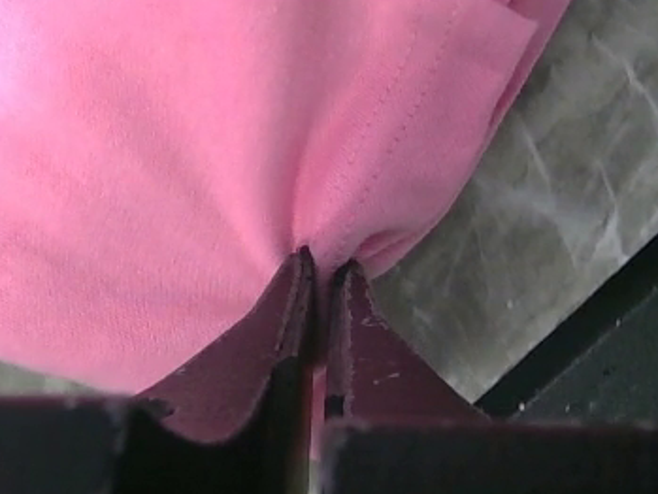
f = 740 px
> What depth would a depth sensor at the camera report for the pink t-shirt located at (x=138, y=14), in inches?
5.2 inches
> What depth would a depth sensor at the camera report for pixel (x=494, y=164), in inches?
5.8 inches
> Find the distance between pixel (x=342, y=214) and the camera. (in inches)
5.5 inches
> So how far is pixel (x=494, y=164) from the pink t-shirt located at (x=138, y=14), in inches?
2.9 inches
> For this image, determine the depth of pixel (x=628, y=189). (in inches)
5.9 inches
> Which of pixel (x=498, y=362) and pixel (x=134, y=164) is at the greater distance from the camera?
pixel (x=498, y=362)
